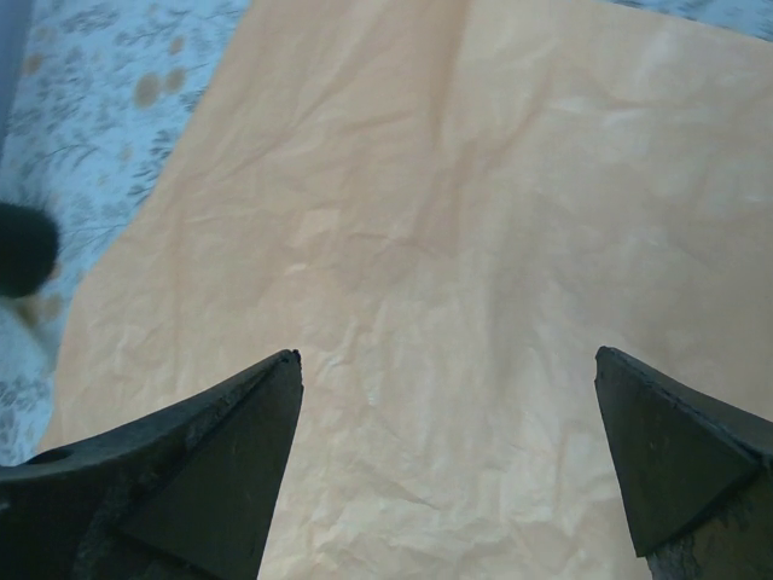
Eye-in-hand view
To be level with the paper at (486,186), the gripper must still advance 0.182 m.
The left/right displacement of the paper at (486,186) relative to the tool tip is 0.023 m to the right.
